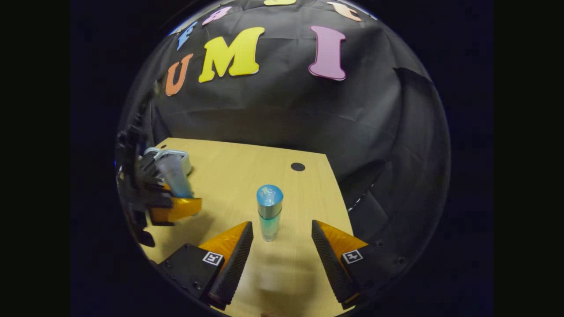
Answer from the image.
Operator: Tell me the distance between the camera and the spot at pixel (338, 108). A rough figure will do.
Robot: About 53 cm.
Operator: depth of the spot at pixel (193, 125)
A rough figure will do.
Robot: About 63 cm.
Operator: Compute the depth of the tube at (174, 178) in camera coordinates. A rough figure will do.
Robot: About 15 cm.
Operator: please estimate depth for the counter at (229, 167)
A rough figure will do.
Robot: About 49 cm.
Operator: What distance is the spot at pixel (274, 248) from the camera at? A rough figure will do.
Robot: About 24 cm.
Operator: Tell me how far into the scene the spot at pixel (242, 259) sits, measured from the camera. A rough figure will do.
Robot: About 8 cm.
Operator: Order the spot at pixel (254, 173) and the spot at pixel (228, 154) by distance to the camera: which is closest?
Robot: The spot at pixel (254, 173).
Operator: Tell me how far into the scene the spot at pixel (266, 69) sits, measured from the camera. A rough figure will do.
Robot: About 45 cm.
